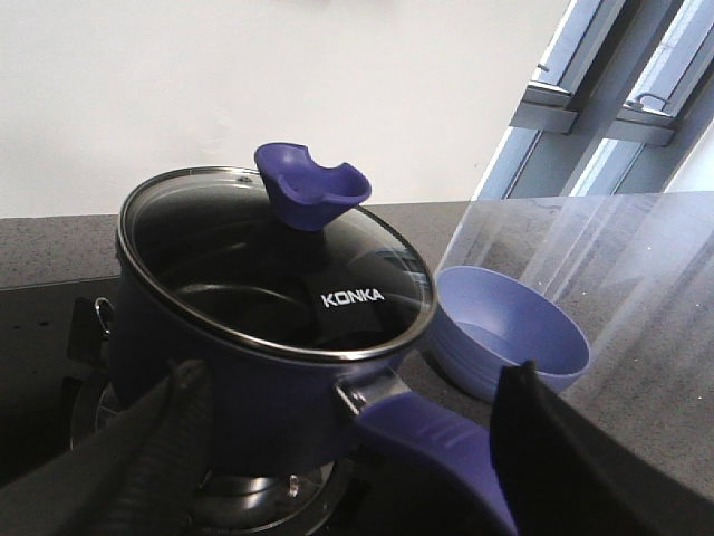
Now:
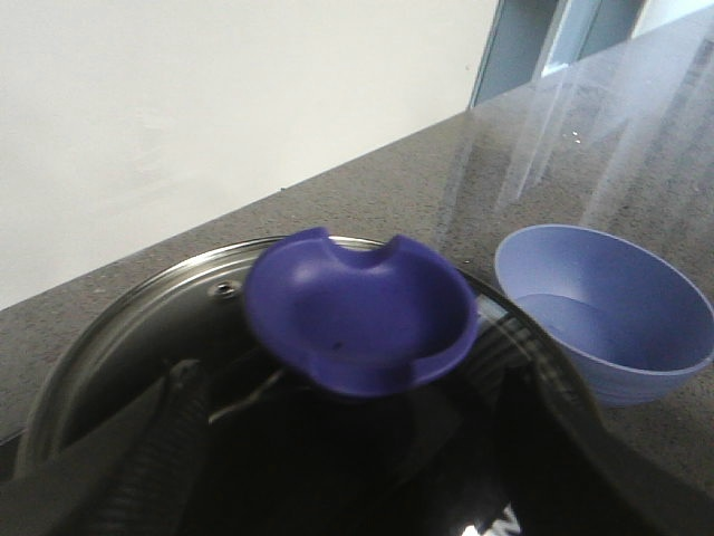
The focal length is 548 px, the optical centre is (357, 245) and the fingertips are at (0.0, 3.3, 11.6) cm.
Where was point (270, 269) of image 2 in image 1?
[272, 150]
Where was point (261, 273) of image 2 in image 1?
[267, 149]
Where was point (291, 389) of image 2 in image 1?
[269, 220]
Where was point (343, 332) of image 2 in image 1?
[298, 186]
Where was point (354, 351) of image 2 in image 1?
[299, 192]
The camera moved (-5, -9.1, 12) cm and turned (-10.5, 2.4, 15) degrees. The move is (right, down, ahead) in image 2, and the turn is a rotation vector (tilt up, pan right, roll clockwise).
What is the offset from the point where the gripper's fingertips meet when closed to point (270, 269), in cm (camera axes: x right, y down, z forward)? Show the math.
In image 1: (272, 150)
Lens distortion: small
Without the rotation = (272, 150) rotated by (10.5, -2.4, -15) degrees = (207, 72)
Parallax in y = 72 - 269 = -197 px
Pixels from centre = 72 - 245 = -173 px
Depth = (focal length × move down - pixels from centre × move ahead) / parallax = (548 × (-9.1) - (-173) × 12) / (-197) = (-4986.8 - (-2076)) / (-197) = -2910.8 / (-197) = 14.8 cm
Right of the camera = (x - centre x) × depth / focal length = (270 - 357) × 14.8 / 548 = -2.3 cm
Down from the camera = (y - centre y) × depth / focal length = (269 - 245) × 14.8 / 548 = 0.6 cm
From the fingertips = (right, down, depth) - fingertips = (-2.3, 0.6, 14.8) - (0.0, 3.3, 11.6) = (-2.3, -2.7, 3.2) cm
Between the fingers? no
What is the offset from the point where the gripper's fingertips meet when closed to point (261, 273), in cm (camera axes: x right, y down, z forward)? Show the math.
In image 1: (267, 149)
Lens distortion: small
Without the rotation = (267, 149) rotated by (10.5, -2.4, -15) degrees = (202, 73)
Parallax in y = 73 - 273 = -200 px
Pixels from centre = 73 - 245 = -172 px
Depth = (focal length × move down - pixels from centre × move ahead) / parallax = (548 × (-9.1) - (-172) × 12) / (-200) = (-4986.8 - (-2064)) / (-200) = -2922.8 / (-200) = 14.6 cm
Right of the camera = (x - centre x) × depth / focal length = (261 - 357) × 14.6 / 548 = -2.6 cm
Down from the camera = (y - centre y) × depth / focal length = (273 - 245) × 14.6 / 548 = 0.7 cm
From the fingertips = (right, down, depth) - fingertips = (-2.6, 0.7, 14.6) - (0.0, 3.3, 11.6) = (-2.6, -2.6, 3.0) cm
Between the fingers? no
